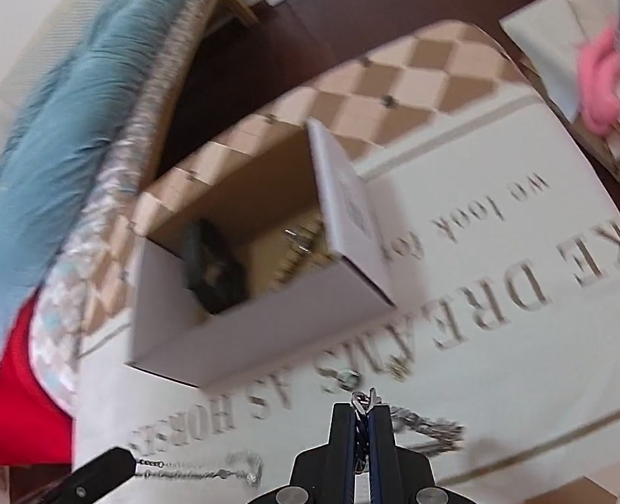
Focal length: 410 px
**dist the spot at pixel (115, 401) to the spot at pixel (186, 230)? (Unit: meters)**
distance from the spot at pixel (115, 401) to the spot at pixel (186, 230) is roughly 0.210 meters

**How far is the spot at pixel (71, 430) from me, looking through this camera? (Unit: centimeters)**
The spot at pixel (71, 430) appears at a camera distance of 54.6 centimeters.

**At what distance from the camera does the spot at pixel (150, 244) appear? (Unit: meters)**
Along the camera's viewing axis, the spot at pixel (150, 244) is 0.338 meters out.

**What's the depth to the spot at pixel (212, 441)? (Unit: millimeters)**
The spot at pixel (212, 441) is at a depth of 281 millimeters.

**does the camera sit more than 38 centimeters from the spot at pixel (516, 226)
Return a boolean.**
False

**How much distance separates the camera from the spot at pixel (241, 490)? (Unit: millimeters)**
Along the camera's viewing axis, the spot at pixel (241, 490) is 247 millimeters out.

